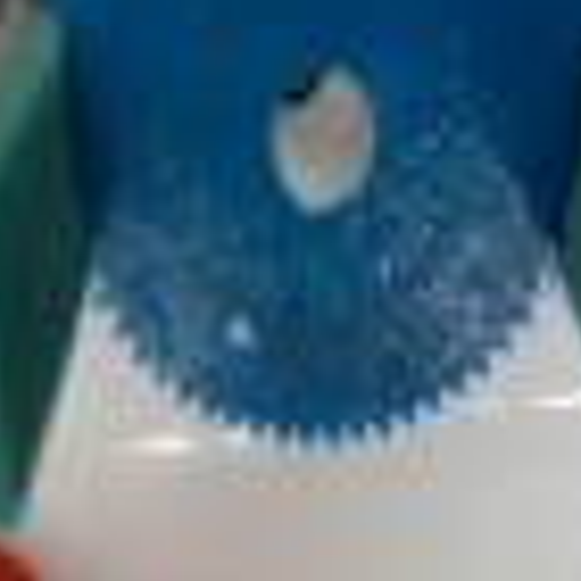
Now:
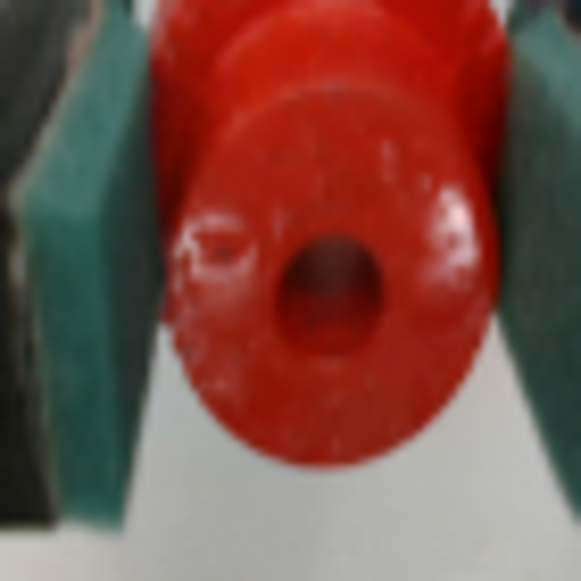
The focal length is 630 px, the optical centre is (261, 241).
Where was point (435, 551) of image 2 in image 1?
[382, 497]
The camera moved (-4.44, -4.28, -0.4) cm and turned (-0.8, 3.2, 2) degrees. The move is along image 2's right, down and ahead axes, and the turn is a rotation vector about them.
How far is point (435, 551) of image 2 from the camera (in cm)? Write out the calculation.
Same point in image 1: (382, 497)
Lens distortion: too large to triangulate
Depth by eye ≈ 31.0 cm
